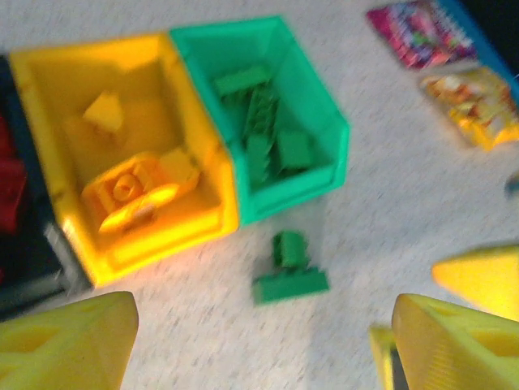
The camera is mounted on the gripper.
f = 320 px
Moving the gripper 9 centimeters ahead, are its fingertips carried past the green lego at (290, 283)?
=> no
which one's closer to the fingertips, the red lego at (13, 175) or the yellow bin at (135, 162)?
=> yellow bin
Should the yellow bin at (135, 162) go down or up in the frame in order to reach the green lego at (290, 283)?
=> down
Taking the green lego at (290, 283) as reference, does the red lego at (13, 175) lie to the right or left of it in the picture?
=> left
